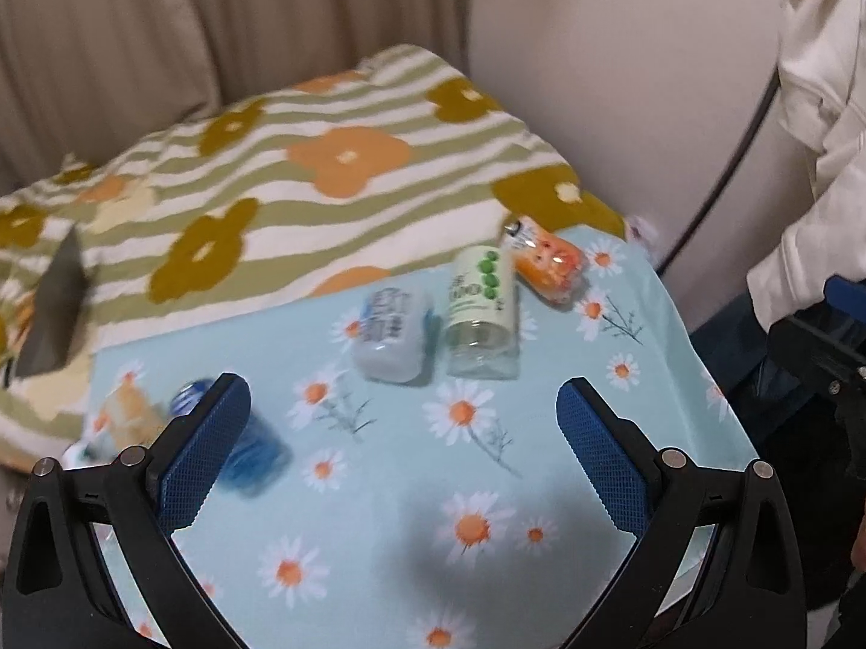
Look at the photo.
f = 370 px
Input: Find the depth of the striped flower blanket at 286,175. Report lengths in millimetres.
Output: Somewhere near 789 mm.
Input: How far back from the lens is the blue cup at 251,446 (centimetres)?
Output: Looks like 24.8 cm.
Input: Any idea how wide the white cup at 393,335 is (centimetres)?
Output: I'd say 6.0 cm.
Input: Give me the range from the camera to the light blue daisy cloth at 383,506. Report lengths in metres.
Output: It's roughly 0.257 m from the lens.
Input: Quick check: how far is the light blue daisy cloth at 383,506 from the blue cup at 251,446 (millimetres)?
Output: 115 mm or so.
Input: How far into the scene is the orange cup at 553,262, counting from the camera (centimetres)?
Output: 33.2 cm or so.
